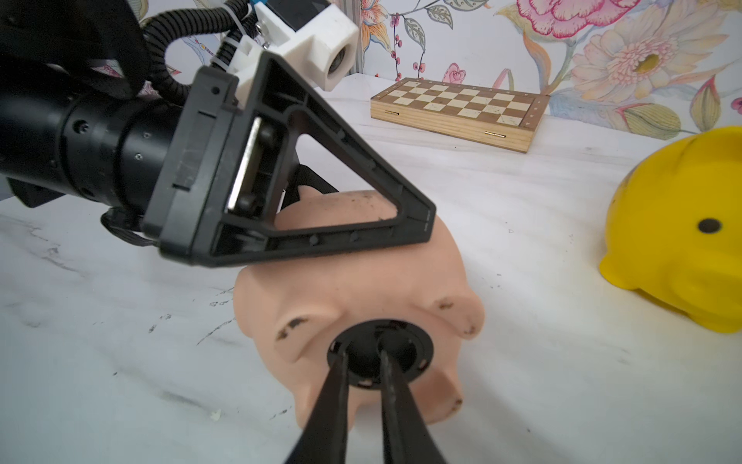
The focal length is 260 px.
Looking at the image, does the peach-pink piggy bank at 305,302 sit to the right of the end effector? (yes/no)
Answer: No.
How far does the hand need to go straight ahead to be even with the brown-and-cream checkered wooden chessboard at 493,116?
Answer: About 309 millimeters.
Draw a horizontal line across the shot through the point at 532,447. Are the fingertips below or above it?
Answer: Above.
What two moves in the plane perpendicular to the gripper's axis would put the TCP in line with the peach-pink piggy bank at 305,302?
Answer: Left by 20 millimeters, up by 26 millimeters.
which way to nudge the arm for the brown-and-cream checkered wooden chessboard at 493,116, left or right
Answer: Right.
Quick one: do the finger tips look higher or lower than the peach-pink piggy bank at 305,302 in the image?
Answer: Lower.
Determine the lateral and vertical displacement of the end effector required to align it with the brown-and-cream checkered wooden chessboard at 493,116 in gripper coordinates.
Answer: Right by 173 millimeters, up by 51 millimeters.
